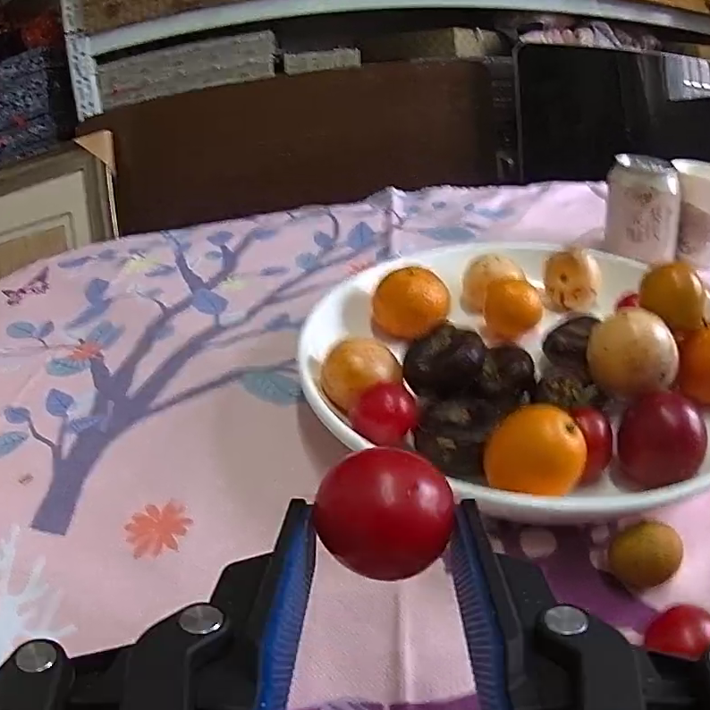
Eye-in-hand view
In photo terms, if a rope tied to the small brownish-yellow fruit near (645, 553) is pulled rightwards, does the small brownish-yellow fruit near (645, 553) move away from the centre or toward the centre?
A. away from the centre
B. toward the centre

A

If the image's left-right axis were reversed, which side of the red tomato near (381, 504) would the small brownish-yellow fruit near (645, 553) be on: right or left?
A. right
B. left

B

